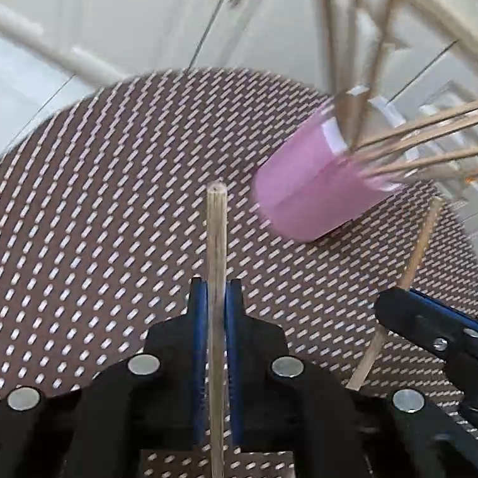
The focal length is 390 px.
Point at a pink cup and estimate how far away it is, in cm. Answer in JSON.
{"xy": [311, 189], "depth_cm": 25.5}
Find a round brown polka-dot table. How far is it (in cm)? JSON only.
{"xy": [62, 259], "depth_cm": 24.1}
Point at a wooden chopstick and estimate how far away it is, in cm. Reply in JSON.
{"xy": [216, 246], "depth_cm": 11.9}
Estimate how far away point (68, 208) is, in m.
0.256
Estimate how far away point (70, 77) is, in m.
1.094
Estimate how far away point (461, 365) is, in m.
0.101
